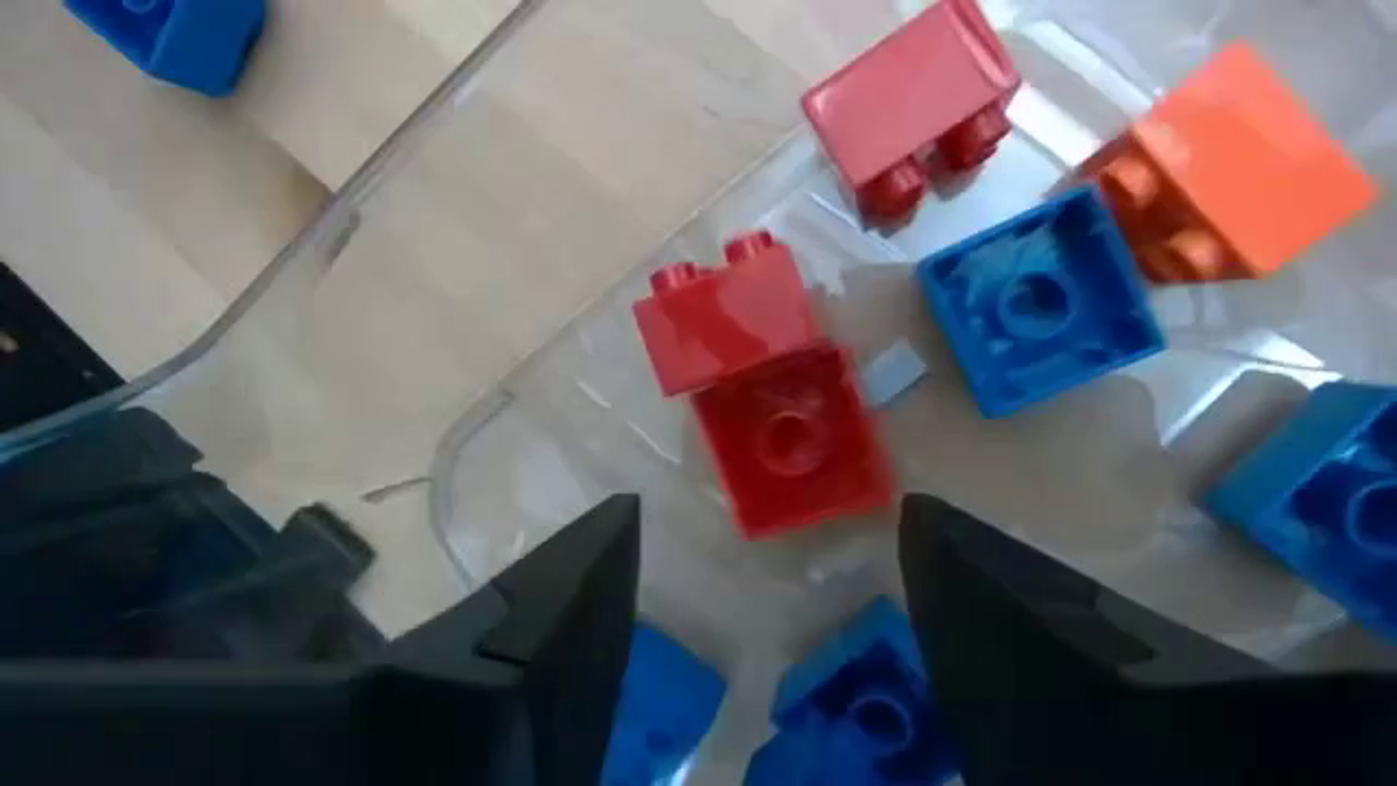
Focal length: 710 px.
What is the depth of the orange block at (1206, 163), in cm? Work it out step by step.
True size ~ 3.2 cm
Endpoints: (1157, 102), (1286, 261)
Size in pixels = sqrt((1286 - 1157)**2 + (261 - 102)**2) = 205 px
Depth = focal length * true size / size in pixels = 710 * 3.2 / 205 = 11.1 cm
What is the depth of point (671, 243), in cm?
16.7
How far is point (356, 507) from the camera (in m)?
0.199
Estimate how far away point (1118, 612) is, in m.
0.068
